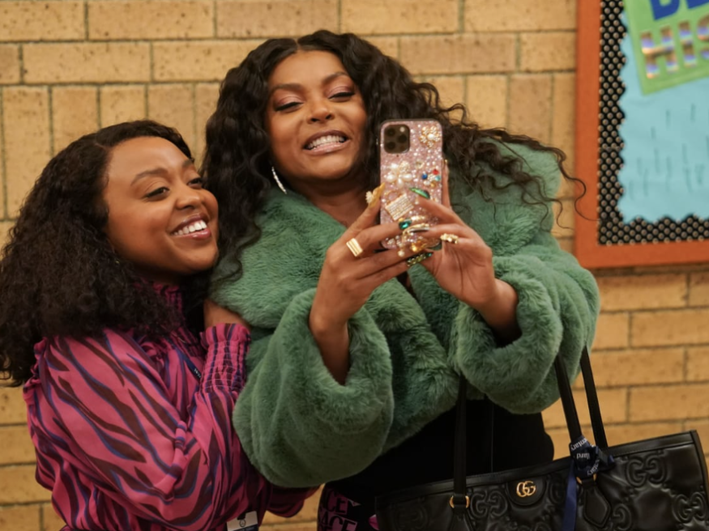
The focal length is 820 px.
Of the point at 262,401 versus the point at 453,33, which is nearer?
the point at 262,401

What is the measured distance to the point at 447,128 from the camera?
1.45 metres

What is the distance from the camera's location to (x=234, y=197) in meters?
1.44

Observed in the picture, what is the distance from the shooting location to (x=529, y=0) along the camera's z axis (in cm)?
228

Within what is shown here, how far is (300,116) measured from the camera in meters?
1.38

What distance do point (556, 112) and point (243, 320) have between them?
1.35 m

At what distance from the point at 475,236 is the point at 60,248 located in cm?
66

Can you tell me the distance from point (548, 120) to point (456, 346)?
130 centimetres

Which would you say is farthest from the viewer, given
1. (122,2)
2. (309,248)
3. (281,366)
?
(122,2)

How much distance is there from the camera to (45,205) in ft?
4.40

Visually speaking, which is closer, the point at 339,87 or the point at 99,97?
the point at 339,87

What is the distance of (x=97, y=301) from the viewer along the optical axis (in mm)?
1232

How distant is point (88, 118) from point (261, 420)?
129 cm

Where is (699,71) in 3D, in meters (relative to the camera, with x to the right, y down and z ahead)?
(0.97, -0.55, 2.32)

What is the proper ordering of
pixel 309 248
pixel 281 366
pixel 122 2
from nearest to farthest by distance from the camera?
pixel 281 366, pixel 309 248, pixel 122 2

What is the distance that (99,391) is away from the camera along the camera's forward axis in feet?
3.94

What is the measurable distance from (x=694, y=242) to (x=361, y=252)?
169 cm

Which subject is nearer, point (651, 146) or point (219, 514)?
point (219, 514)

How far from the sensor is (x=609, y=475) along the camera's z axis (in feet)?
3.94

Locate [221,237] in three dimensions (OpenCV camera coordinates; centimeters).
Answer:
(-23, -5, 141)

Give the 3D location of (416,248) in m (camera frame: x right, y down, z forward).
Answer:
(0.08, -0.02, 1.02)

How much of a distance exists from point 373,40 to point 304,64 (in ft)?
2.88

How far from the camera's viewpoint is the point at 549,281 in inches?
47.3
